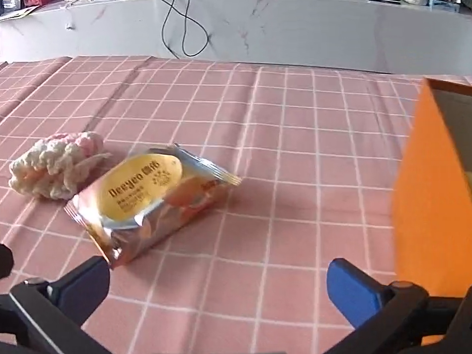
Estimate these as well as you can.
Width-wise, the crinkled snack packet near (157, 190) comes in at 70 mm.
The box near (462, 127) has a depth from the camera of 238 mm.
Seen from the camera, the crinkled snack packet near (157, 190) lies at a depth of 277 mm.
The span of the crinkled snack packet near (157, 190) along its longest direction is 108 mm.
